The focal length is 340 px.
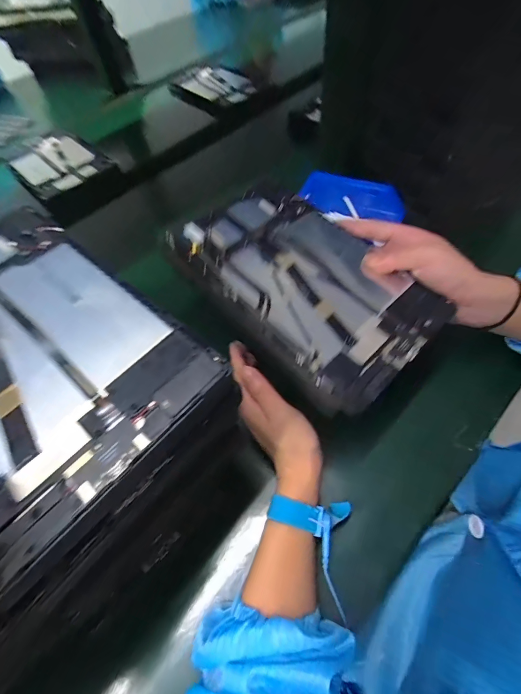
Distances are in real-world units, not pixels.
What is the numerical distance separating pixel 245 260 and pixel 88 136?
127.4 centimetres

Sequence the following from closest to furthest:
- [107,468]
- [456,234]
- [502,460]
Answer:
[107,468], [502,460], [456,234]

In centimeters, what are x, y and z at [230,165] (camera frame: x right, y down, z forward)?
(-6.6, -40.2, 75.5)

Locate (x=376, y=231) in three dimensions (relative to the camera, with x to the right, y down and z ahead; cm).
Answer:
(11.7, -11.7, 34.5)

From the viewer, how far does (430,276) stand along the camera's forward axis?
1.019 feet

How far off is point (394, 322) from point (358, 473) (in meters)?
0.18

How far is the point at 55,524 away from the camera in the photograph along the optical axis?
15.2 centimetres

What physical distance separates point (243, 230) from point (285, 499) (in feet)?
0.84

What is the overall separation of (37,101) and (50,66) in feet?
0.54

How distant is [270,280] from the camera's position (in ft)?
1.03

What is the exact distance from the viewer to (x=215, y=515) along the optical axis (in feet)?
1.03

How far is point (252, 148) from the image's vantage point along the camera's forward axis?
695 mm

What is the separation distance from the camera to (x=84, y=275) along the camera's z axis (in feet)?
0.77

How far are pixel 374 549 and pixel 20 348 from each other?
0.37 m

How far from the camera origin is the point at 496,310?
1.041ft

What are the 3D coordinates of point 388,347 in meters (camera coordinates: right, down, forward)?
(0.106, 0.001, 0.283)

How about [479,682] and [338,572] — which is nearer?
[479,682]

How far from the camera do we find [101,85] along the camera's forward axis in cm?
100.9

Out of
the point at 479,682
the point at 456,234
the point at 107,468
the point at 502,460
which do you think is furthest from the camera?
the point at 456,234

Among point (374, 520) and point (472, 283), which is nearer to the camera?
point (472, 283)

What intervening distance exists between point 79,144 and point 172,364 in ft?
2.73

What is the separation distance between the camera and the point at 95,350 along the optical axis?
8.03 inches

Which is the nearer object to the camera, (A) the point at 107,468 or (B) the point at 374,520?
(A) the point at 107,468
